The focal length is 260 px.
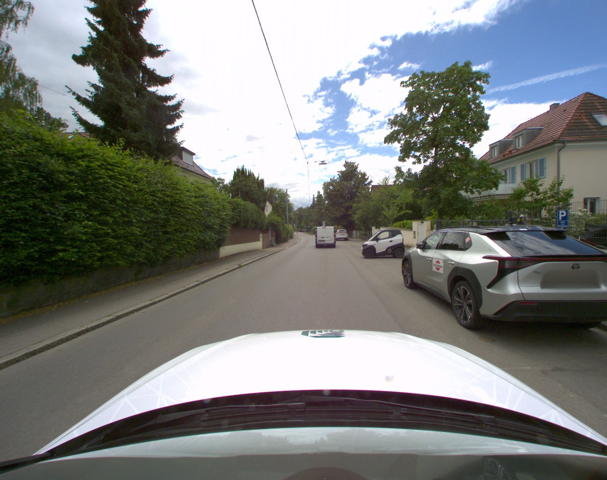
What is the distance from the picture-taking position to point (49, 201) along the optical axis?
525 cm

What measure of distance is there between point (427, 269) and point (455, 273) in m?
1.34

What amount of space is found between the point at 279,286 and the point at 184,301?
2.41 m

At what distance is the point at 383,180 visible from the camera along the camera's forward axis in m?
33.7

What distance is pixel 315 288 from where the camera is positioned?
7137 mm

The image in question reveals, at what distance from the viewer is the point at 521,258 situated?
3153 mm

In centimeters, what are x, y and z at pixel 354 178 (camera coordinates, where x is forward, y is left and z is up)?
(5004, -1015, 1189)

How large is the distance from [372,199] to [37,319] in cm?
3475

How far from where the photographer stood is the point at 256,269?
11363mm

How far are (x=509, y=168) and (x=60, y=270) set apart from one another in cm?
2728

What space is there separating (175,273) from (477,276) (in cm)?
958

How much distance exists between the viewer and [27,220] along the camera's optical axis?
497 cm

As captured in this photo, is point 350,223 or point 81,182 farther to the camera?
point 350,223

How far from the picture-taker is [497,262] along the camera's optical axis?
11.1 ft

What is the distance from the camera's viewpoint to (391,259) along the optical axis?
1331cm

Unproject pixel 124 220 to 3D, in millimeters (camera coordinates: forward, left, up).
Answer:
(7011, 4555, 498)

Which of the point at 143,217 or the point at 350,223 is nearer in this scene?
the point at 143,217

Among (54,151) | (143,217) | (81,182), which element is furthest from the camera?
(143,217)

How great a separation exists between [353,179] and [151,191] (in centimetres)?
4590

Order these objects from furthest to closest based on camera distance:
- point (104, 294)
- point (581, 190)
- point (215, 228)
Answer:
point (581, 190), point (215, 228), point (104, 294)

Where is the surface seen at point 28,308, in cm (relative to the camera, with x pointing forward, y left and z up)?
(547, 529, -128)

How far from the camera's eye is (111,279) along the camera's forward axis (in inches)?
293

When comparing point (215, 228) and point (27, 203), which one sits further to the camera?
point (215, 228)
